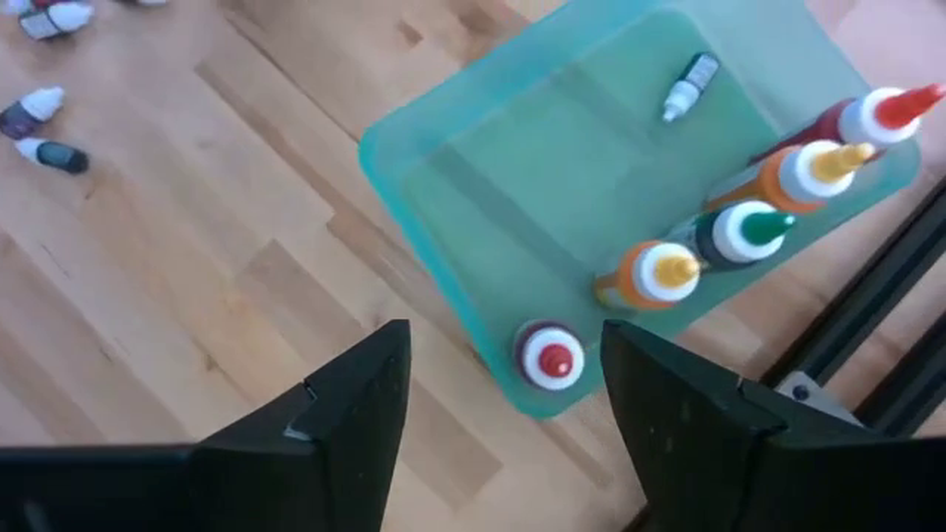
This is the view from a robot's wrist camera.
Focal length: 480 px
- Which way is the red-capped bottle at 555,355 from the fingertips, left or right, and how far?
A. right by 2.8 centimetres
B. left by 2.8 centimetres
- A
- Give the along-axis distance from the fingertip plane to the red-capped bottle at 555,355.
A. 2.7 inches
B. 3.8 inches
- B
